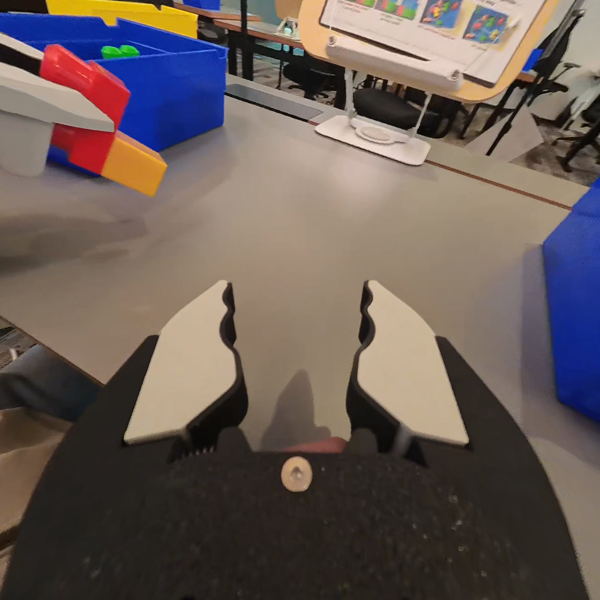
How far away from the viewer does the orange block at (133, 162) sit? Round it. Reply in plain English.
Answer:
Somewhere near 0.20m.
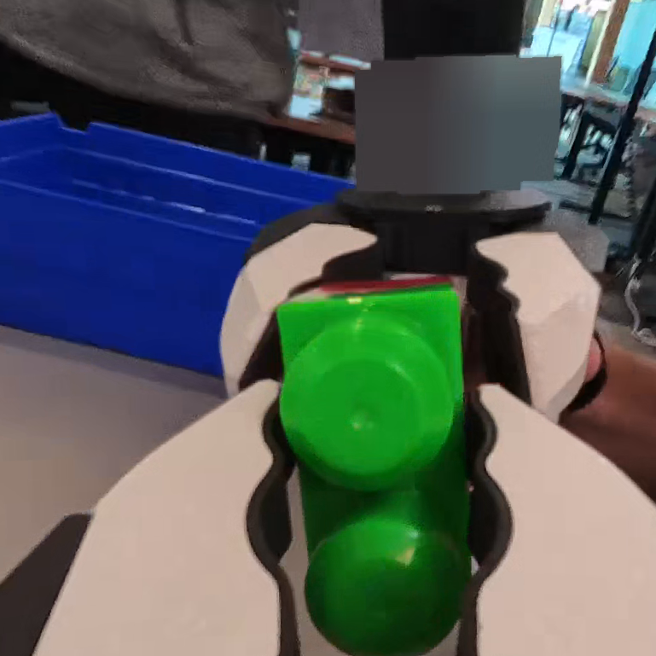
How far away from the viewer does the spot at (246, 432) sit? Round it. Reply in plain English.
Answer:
Somewhere near 0.11m.
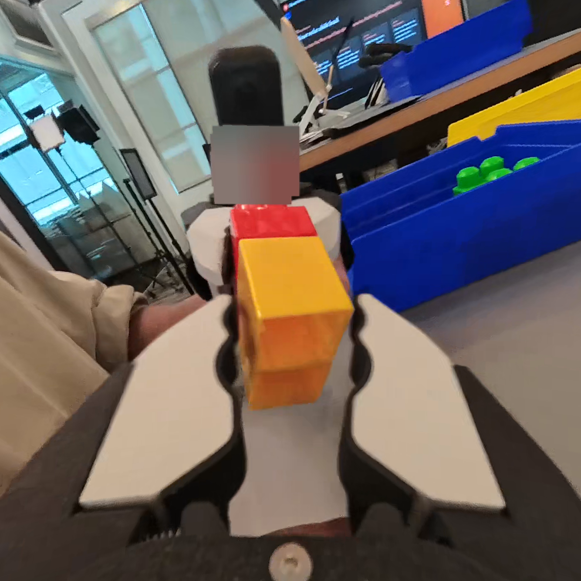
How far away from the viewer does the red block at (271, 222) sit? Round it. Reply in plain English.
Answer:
Somewhere near 0.14m.
